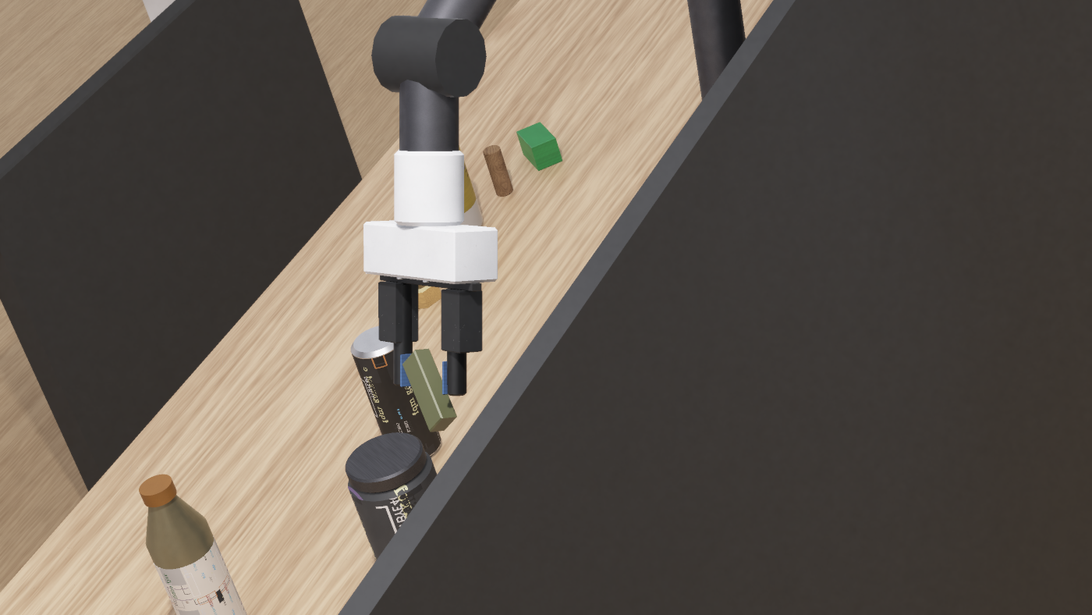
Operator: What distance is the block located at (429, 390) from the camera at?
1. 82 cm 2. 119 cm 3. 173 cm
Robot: 3.
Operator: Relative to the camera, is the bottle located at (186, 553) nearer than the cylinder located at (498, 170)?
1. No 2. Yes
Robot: 2.
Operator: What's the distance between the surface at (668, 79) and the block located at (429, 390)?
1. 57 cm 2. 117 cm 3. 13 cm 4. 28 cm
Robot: 2.
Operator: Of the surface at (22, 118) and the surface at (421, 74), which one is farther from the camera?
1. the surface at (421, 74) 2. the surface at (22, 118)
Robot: 2.
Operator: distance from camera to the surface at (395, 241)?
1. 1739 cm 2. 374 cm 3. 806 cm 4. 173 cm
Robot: 4.
